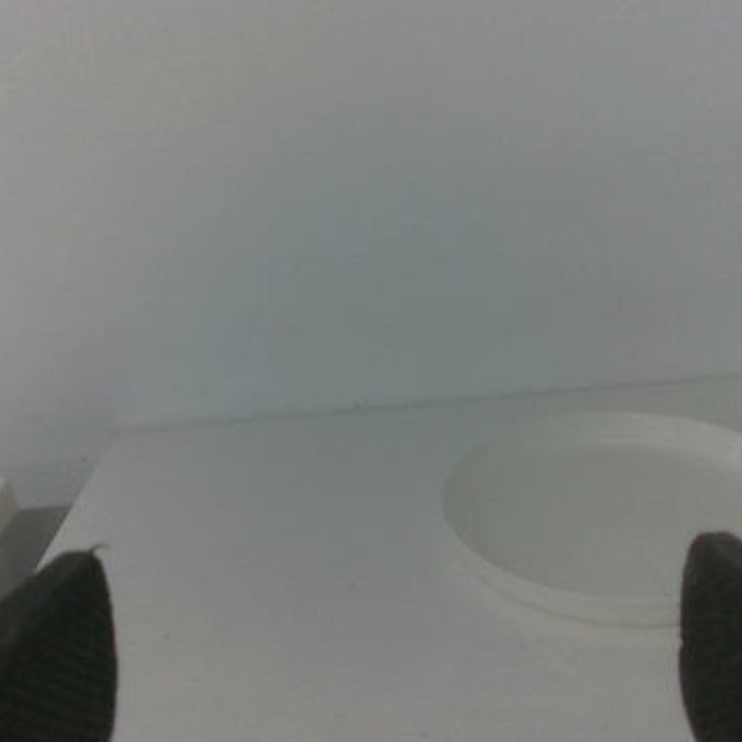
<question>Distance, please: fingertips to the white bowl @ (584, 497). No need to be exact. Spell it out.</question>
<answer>sixteen inches</answer>
